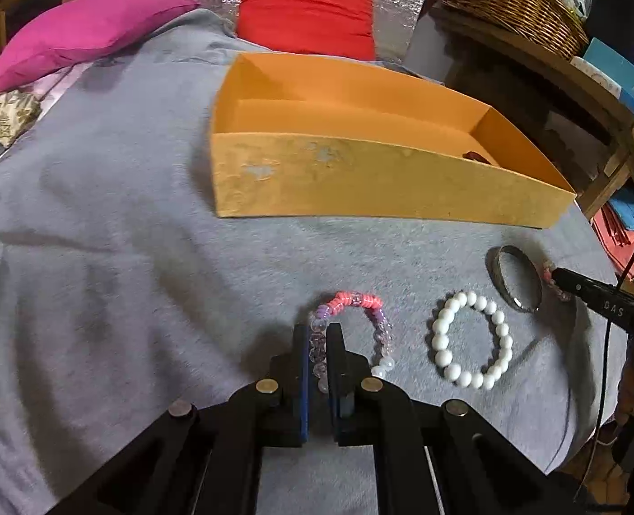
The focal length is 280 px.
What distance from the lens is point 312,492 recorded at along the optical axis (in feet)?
0.303

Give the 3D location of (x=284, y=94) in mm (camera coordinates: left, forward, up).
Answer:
(38, 284, 192)

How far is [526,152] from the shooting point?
271 mm

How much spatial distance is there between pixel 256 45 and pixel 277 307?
59.2cm

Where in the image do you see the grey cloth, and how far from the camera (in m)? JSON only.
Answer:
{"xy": [110, 267], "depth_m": 0.134}

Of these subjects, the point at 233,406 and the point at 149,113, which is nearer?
the point at 233,406

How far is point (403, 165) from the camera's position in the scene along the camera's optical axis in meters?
0.157

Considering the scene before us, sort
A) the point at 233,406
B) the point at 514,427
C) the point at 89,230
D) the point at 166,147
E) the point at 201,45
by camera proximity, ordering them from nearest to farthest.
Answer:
the point at 233,406 < the point at 514,427 < the point at 89,230 < the point at 166,147 < the point at 201,45

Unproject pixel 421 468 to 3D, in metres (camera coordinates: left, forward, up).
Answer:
(-0.021, 0.040, -0.042)

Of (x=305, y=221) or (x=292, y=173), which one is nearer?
(x=292, y=173)

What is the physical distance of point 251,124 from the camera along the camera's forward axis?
9.66 inches

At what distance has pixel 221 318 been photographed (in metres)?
0.133

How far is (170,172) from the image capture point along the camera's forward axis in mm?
193

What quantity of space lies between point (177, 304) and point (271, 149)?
96 millimetres

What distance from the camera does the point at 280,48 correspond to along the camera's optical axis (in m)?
0.549

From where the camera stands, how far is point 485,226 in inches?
8.54

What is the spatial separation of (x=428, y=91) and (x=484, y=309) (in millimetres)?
290

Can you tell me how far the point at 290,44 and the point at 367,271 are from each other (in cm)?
68.1

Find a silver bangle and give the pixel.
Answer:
(514, 278)

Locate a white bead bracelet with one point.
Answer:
(471, 341)

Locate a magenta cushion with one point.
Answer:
(83,32)

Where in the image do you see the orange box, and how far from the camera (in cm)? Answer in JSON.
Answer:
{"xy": [358, 181], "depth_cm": 16.4}

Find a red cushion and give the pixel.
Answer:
(306, 10)
